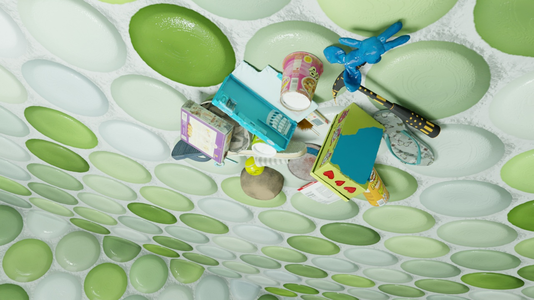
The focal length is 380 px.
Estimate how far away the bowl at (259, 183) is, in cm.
139.1
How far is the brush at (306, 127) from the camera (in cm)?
107.2
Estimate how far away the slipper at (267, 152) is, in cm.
115.9
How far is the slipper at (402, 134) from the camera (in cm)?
103.6
